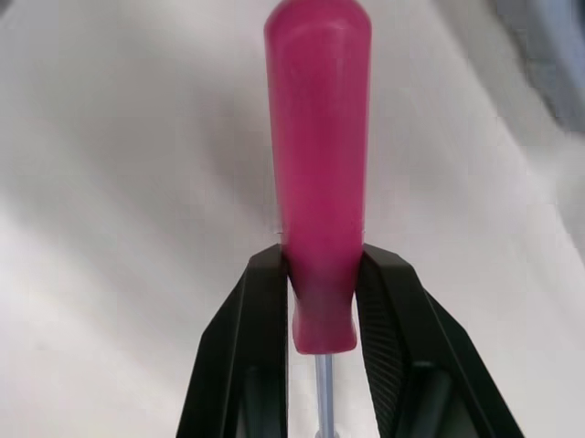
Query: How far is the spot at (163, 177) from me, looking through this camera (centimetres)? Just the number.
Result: 11
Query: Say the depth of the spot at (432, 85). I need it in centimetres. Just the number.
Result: 10
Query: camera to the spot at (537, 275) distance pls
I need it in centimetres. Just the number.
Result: 13
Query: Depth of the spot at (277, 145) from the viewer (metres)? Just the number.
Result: 0.08
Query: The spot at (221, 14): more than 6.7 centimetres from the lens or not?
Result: Yes.
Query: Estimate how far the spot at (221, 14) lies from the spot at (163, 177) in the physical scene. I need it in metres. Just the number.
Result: 0.05
